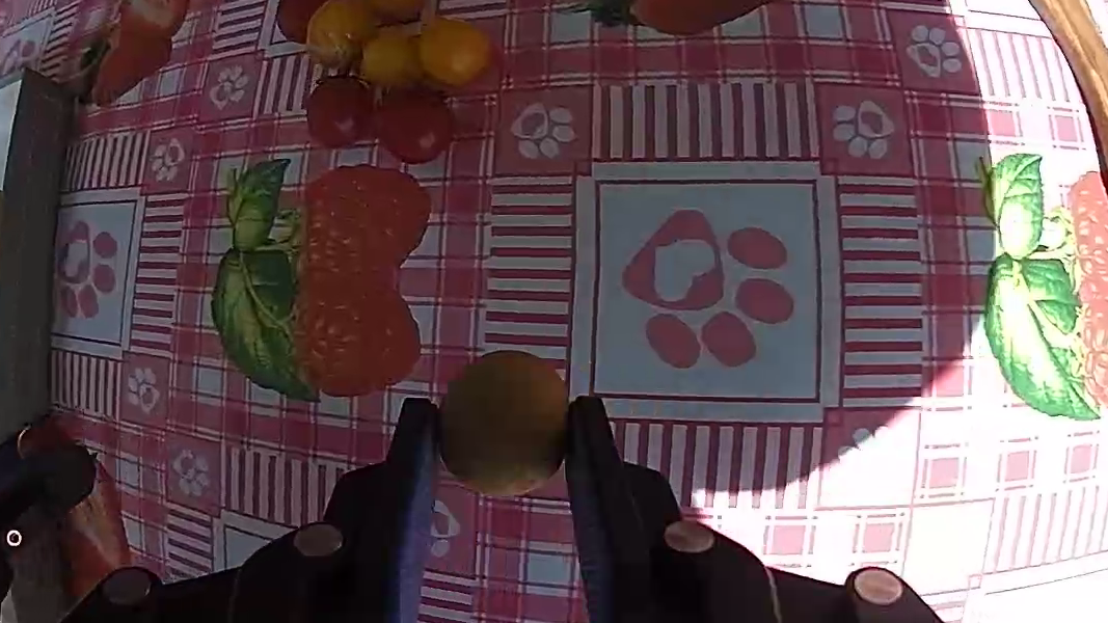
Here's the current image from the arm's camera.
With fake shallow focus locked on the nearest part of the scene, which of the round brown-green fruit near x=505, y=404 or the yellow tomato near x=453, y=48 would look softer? the yellow tomato
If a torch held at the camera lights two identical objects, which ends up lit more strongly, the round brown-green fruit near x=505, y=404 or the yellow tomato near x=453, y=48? the round brown-green fruit
